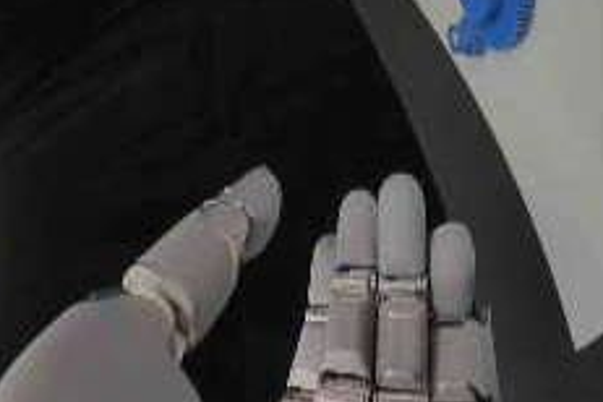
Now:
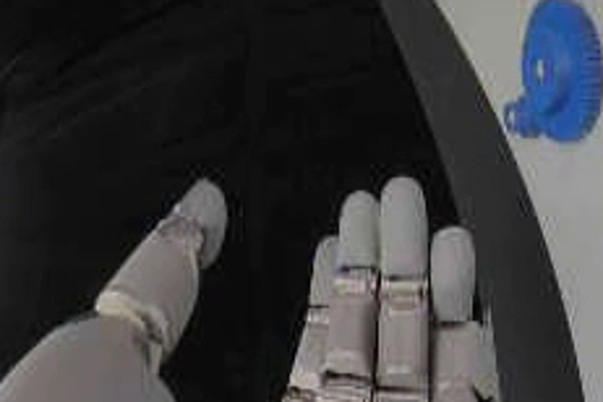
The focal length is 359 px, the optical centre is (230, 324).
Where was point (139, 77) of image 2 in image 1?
[108, 82]
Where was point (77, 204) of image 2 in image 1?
[56, 216]
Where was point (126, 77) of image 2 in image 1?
[96, 84]
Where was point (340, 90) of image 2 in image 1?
[306, 67]
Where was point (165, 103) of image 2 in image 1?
[135, 104]
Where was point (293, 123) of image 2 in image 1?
[262, 106]
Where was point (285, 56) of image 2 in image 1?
[250, 41]
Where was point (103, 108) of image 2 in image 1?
[75, 118]
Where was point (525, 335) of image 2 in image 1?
[500, 263]
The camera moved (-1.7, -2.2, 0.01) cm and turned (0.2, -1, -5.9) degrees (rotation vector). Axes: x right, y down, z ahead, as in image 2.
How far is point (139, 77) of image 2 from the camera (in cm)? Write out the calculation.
In image 1: (108, 82)
Lens distortion: too large to triangulate
Depth ≈ 106.9 cm
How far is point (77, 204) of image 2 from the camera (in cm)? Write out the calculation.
In image 1: (56, 216)
Lens distortion: too large to triangulate
Depth ≈ 102.7 cm
